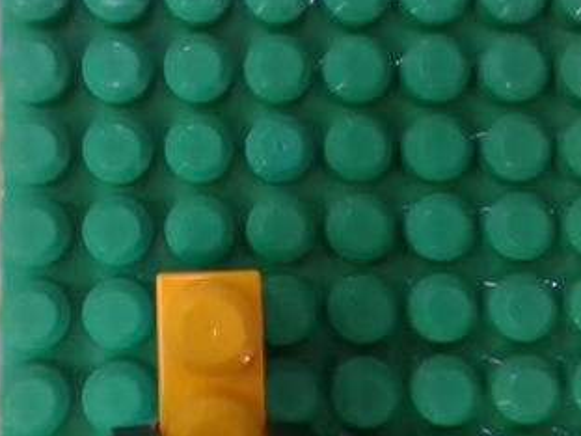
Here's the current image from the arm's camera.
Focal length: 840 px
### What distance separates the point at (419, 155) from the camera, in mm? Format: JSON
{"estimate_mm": 333}

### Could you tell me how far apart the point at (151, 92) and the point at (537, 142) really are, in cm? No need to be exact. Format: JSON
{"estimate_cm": 15}

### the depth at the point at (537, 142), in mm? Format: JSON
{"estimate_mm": 338}

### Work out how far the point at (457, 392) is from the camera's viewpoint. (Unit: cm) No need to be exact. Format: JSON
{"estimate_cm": 33}

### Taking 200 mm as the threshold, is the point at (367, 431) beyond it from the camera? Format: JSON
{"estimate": true}

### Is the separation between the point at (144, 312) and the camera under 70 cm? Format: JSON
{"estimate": true}

